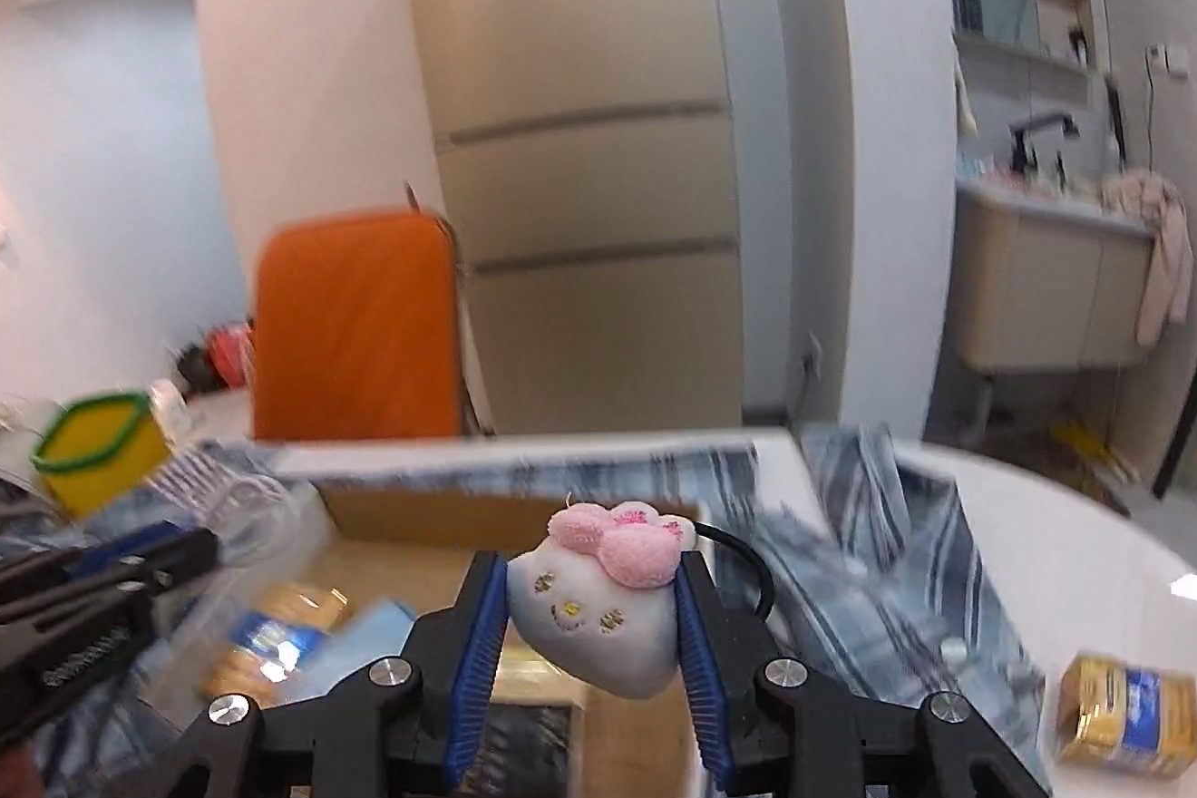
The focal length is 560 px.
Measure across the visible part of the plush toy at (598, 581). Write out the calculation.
True size ≈ 4.0 cm
Edges: (584, 683), (609, 508)
Size in the image = √((609 - 584)² + (683 - 508)²) = 177 px
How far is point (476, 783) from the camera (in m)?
0.152
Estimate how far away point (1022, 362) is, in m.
1.075
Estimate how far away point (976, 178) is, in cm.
101.7
